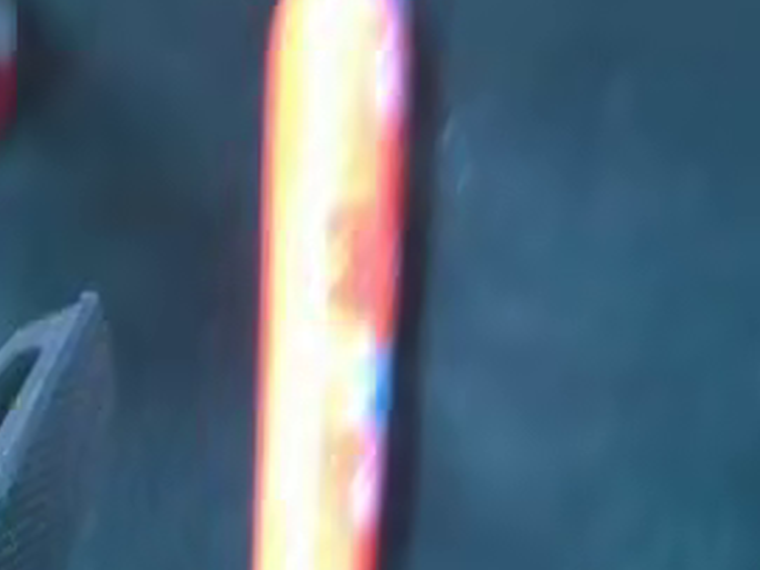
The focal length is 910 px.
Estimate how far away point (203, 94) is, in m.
0.207
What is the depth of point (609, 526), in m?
0.228
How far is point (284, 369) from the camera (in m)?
0.199
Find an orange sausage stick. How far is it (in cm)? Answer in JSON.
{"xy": [335, 124], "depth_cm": 18.7}
